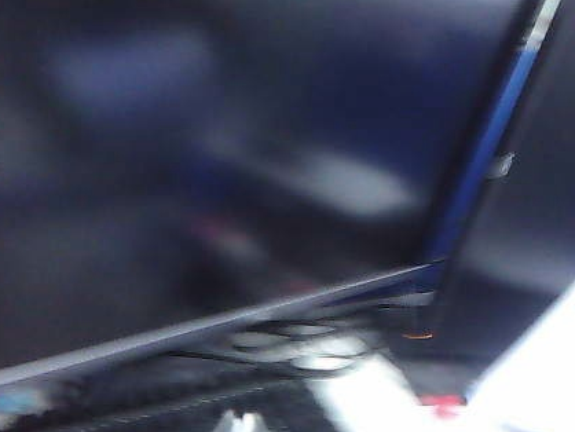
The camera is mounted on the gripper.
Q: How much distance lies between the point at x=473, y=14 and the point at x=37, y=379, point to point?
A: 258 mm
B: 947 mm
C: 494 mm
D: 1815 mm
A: C: 494 mm
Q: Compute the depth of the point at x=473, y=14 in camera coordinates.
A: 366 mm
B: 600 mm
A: B: 600 mm
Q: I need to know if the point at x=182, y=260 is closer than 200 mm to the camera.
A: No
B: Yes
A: A: No
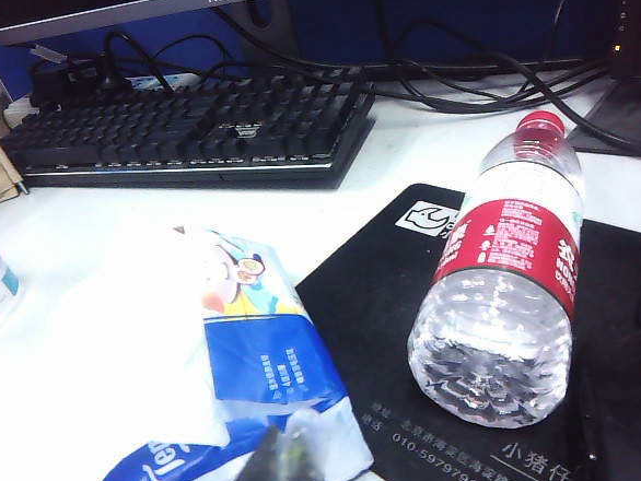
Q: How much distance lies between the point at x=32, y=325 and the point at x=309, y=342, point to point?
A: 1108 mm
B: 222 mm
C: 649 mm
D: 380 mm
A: B: 222 mm
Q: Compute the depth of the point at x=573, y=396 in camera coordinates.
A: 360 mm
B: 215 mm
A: B: 215 mm
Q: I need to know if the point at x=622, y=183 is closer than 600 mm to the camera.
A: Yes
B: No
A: A: Yes
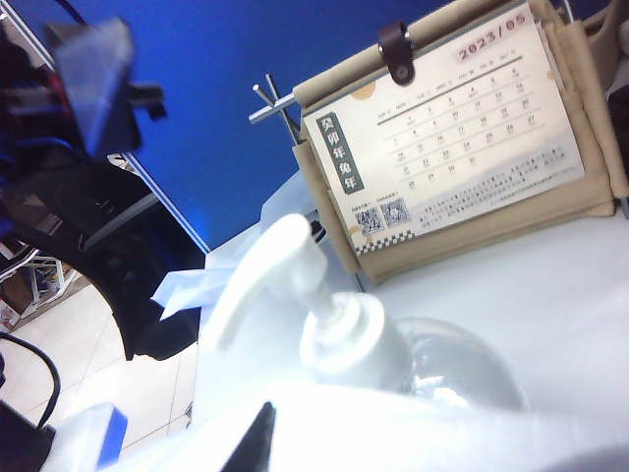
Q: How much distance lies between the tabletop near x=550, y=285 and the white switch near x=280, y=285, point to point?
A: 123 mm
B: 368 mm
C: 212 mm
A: C: 212 mm
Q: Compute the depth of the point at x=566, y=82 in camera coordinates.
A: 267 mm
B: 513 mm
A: A: 267 mm
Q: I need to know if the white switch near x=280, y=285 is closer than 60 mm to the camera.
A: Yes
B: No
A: B: No
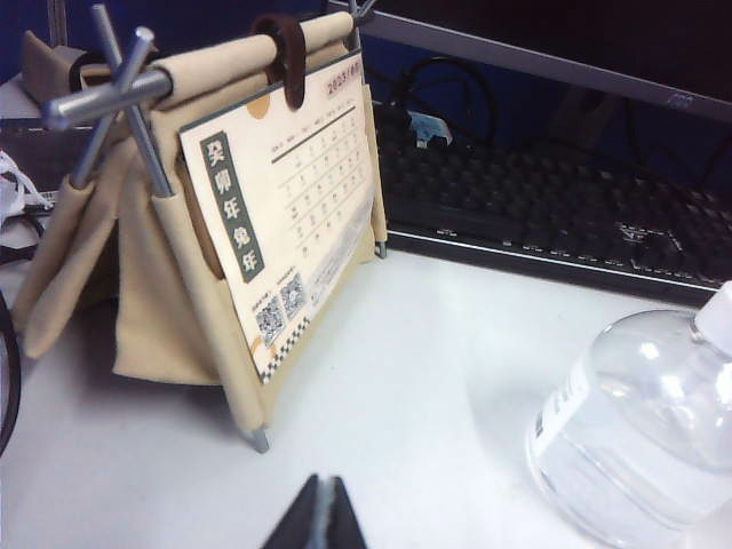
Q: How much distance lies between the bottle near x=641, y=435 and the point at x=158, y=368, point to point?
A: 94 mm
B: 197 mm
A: B: 197 mm
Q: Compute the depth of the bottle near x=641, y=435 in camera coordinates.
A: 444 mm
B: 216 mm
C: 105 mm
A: B: 216 mm
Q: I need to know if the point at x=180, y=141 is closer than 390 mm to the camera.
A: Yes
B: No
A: A: Yes
